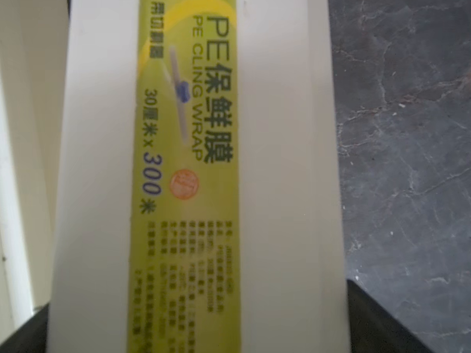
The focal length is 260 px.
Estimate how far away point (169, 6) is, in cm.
7.6
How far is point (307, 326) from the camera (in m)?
0.07
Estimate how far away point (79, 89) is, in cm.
7.3
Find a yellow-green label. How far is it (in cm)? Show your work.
Position in the image: (186, 313)
Endpoints: (134, 141), (237, 141)
Size in pixels = 237 - 134 = 103 px
True size ≈ 2.8 cm
Distance from the camera = focal length * true size / size in pixels = 260 * 2.8 / 103 = 7.1 cm
